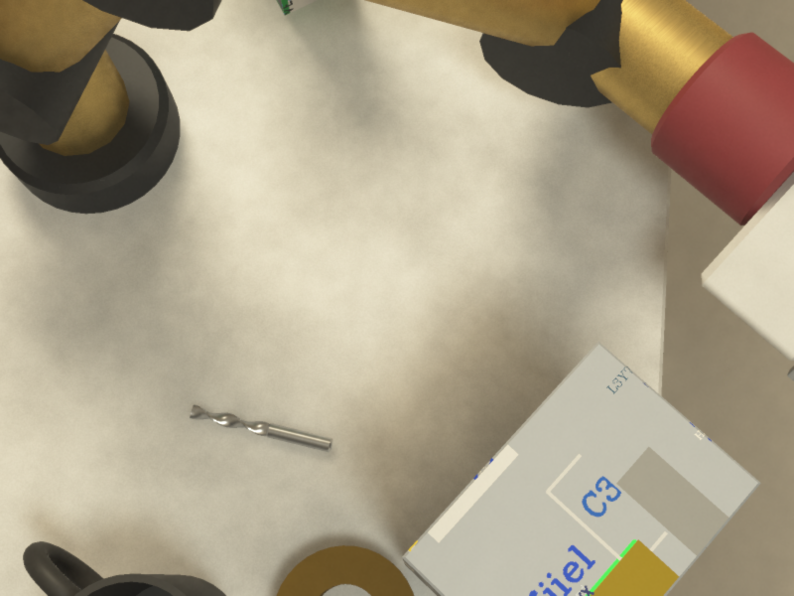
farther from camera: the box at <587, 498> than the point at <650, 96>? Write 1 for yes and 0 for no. 0
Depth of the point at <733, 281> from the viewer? 423 mm
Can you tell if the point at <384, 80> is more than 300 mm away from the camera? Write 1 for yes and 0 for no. 1
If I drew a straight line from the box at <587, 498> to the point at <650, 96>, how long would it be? 194 mm
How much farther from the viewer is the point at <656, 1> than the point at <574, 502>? 117 mm
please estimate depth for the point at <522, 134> 539 mm
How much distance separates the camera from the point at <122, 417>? 503 mm
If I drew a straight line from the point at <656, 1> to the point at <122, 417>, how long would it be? 313 mm
